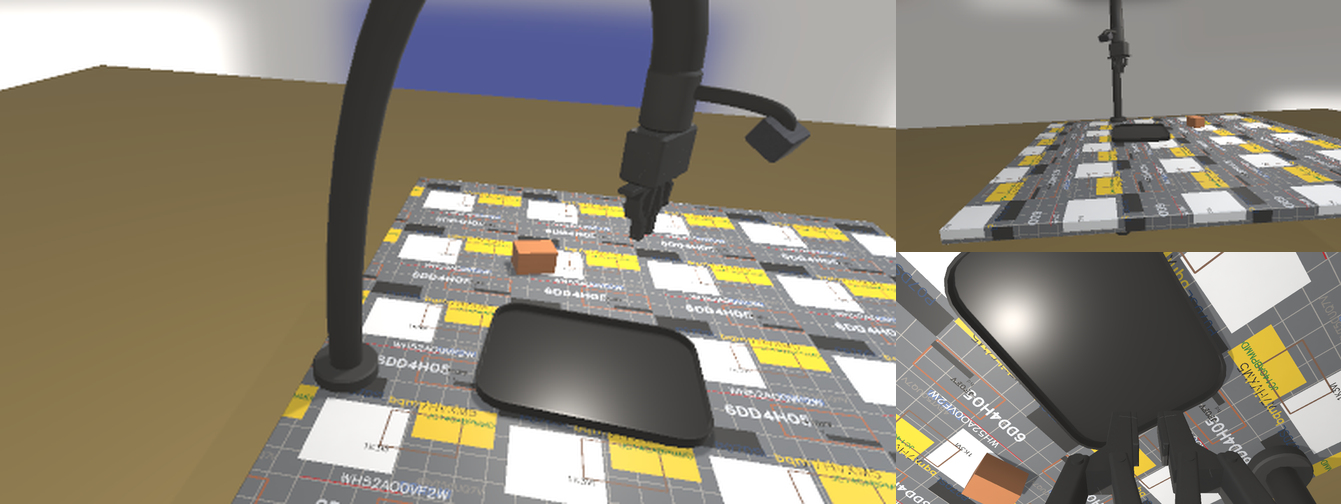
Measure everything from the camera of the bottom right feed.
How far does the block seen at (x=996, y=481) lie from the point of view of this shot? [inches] 18.5 inches
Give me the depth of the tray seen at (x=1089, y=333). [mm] 397 millimetres
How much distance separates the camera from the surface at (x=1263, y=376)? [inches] 16.5 inches
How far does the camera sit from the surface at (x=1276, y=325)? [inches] 15.2 inches
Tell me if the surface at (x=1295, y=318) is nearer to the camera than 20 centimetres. no
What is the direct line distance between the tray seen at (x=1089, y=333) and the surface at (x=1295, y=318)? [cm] 24.2 centimetres
